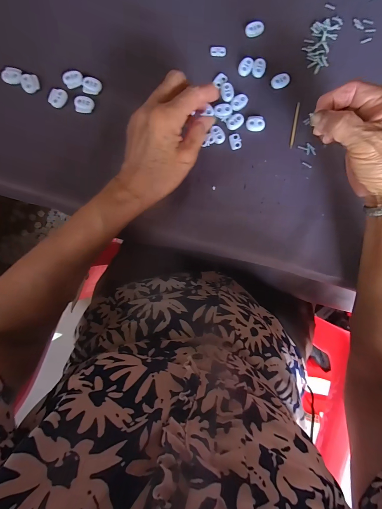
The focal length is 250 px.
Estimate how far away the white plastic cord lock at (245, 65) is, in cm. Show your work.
Endpoints: (246, 57), (245, 76)
Real size ≈ 2.4 cm
Size in the image = √((246 − 245)² + (76 − 57)²) = 19 px
Distance = focal length × real size / size in the image = 250 × 2.4 / 19 = 31.6 cm
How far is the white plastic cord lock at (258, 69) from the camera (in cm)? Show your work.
Endpoints: (261, 58), (257, 78)
Real size ≈ 2.6 cm
Size in the image = √((261 − 257)² + (78 − 58)²) = 20 px
Distance = focal length × real size / size in the image = 250 × 2.6 / 20 = 32.5 cm
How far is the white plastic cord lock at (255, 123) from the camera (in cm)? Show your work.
Endpoints: (245, 124), (265, 124)
Real size ≈ 2.5 cm
Size in the image = 265 − 245 = 20 px
Distance = focal length × real size / size in the image = 250 × 2.5 / 20 = 31.2 cm
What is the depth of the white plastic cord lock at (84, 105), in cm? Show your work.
Endpoints: (73, 104), (94, 104)
Real size ≈ 2.5 cm
Size in the image = 94 − 73 = 21 px
Distance = focal length × real size / size in the image = 250 × 2.5 / 21 = 29.8 cm
